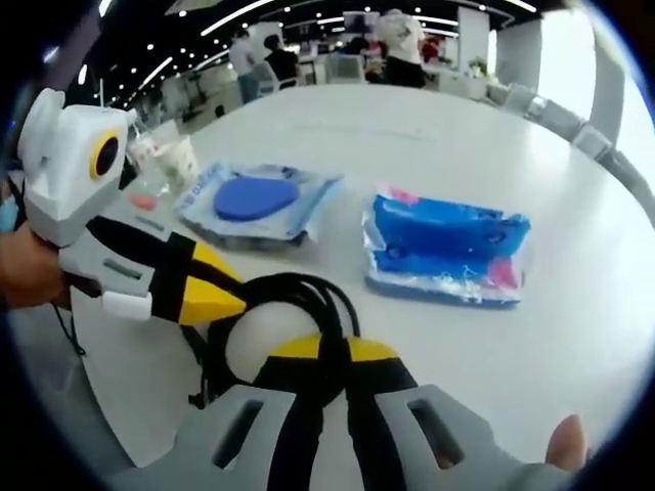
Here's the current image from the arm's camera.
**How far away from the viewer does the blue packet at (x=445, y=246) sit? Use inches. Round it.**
Somewhere near 6 inches.

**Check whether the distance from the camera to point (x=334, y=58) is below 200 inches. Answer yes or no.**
Yes

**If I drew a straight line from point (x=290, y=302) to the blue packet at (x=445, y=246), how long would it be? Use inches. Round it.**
About 5 inches.

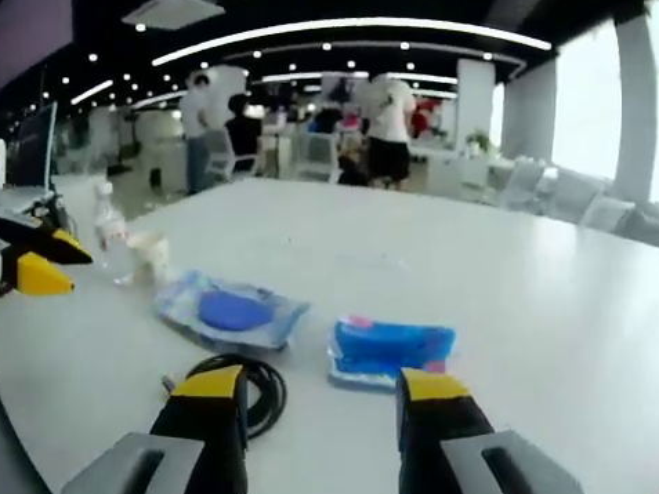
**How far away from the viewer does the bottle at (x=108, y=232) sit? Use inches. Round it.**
Somewhere near 15 inches.

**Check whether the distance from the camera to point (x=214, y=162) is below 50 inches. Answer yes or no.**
No

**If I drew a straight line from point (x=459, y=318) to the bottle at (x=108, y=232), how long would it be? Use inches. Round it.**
About 22 inches.

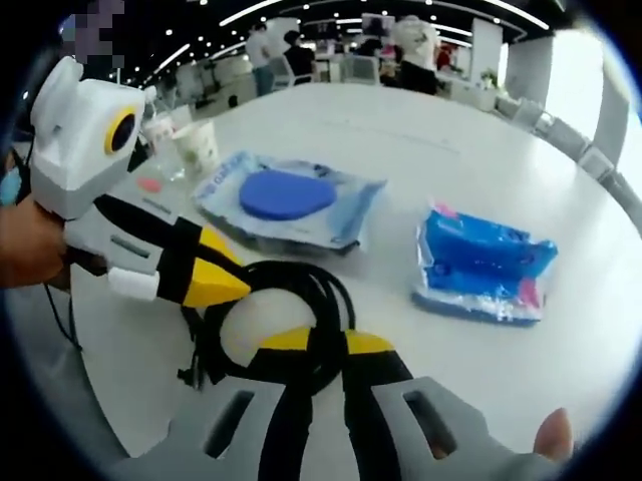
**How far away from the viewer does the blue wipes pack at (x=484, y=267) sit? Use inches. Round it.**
Somewhere near 5 inches.

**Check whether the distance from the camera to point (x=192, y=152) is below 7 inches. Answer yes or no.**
No

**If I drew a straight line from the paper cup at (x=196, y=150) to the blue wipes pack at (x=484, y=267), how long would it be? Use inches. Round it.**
About 14 inches.

